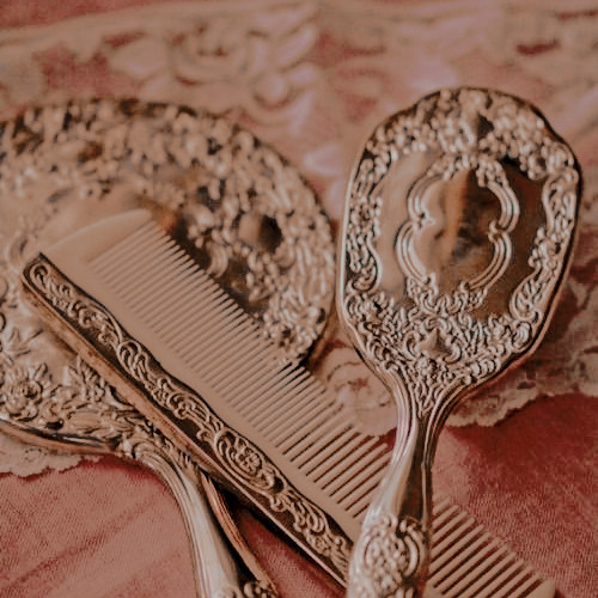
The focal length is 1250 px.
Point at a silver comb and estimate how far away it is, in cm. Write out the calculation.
Pixel: (218, 383)
Edges: (60, 243), (548, 595)
Apparent size = sqrt((548 - 60)^2 + (595 - 243)^2) = 602 px
Physical size: about 17.0 cm
Distance = focal length * physical size / apparent size = 1250 * 17.0 / 602 = 35.3 cm
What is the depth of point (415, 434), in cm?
33.6
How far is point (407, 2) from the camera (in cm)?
43.8
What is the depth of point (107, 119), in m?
0.408
